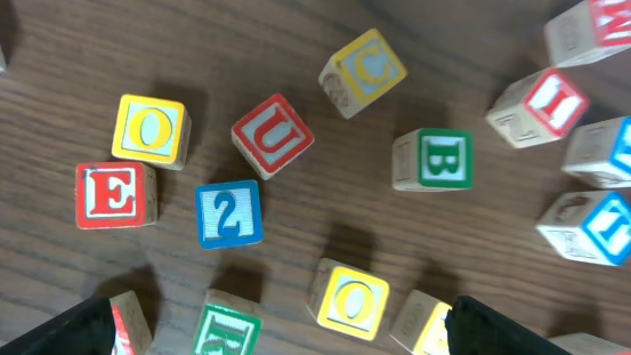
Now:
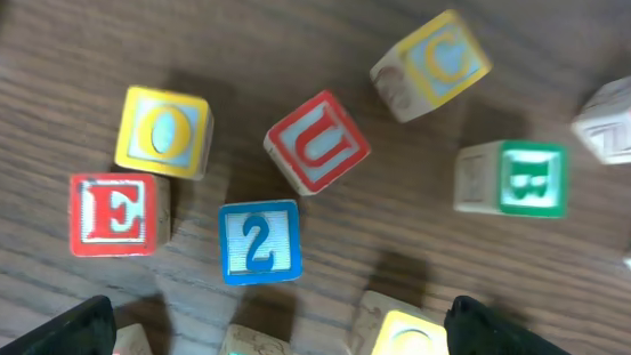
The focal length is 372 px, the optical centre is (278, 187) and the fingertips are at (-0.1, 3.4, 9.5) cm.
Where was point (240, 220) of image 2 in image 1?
[212, 197]
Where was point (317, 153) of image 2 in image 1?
[272, 142]
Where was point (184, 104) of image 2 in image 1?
[165, 107]
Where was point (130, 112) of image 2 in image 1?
[123, 114]
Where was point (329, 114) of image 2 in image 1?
[280, 111]
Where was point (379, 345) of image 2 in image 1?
[328, 294]
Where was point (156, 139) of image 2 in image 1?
[144, 135]
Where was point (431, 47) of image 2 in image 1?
[360, 57]
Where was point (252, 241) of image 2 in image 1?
[222, 213]
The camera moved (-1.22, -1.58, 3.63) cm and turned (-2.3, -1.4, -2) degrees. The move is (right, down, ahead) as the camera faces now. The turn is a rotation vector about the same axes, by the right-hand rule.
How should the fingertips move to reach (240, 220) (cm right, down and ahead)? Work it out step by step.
In image 1: (212, 197)
Lens distortion: small
With the camera's turn undone = (212, 197) rotated by (2.3, 1.4, 2) degrees = (221, 180)
Disparity in y = 180 - 220 = -40 px
Pixels from centre = 180 - 187 = -7 px
Depth = (focal length * move down - pixels from centre * move ahead) / disparity = (372 * (-1.58) - (-7) * 3.63) / (-40) = (-587.76 - (-25.41)) / (-40) = -562.35 / (-40) = 14.1 cm
Right of the camera = (x - centre x) * depth / focal length = (240 - 278) * 14.1 / 372 = -1.4 cm
Down from the camera = (y - centre y) * depth / focal length = (220 - 187) * 14.1 / 372 = 1.3 cm
From the fingertips = (right, down, depth) - fingertips = (-1.4, 1.3, 14.1) - (-0.1, 3.4, 9.5) = (-1.3, -2.1, 4.6) cm
Between the fingers? no
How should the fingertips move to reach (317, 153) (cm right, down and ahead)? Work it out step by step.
In image 1: (272, 142)
Lens distortion: small
With the camera's turn undone = (272, 142) rotated by (2.3, 1.4, 2) degrees = (283, 127)
Disparity in x = 283 - 317 = -34 px
Pixels from centre = 283 - 278 = 5 px
Depth = (focal length * move right - pixels from centre * move ahead) / disparity = (372 * (-1.22) - 5 * 3.63) / (-34) = (-453.84 - 18.15) / (-34) = -471.99 / (-34) = 13.9 cm
Right of the camera = (x - centre x) * depth / focal length = (317 - 278) * 13.9 / 372 = 1.5 cm
Down from the camera = (y - centre y) * depth / focal length = (153 - 187) * 13.9 / 372 = -1.3 cm
From the fingertips = (right, down, depth) - fingertips = (1.5, -1.3, 13.9) - (-0.1, 3.4, 9.5) = (1.6, -4.7, 4.4) cm
Between the fingers? no
